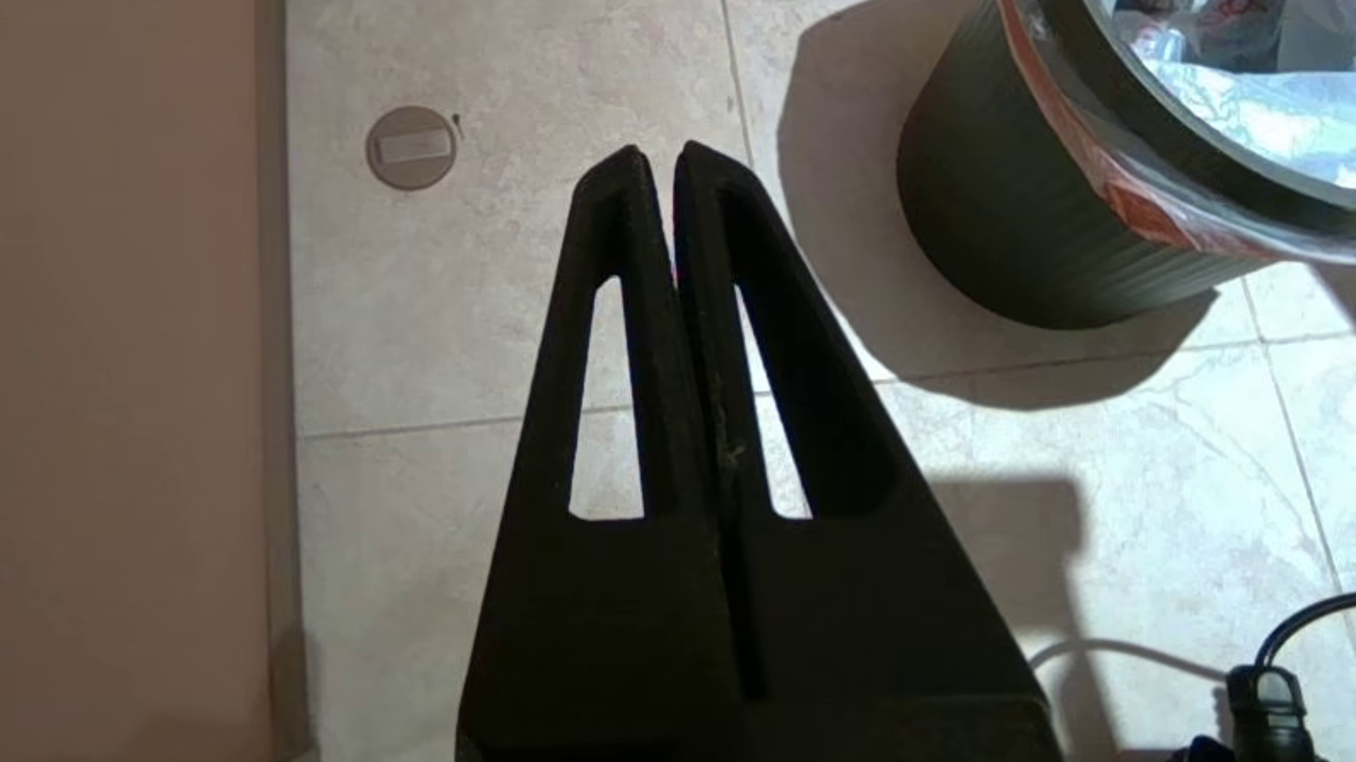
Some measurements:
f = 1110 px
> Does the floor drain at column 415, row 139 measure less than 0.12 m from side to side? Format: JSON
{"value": true}
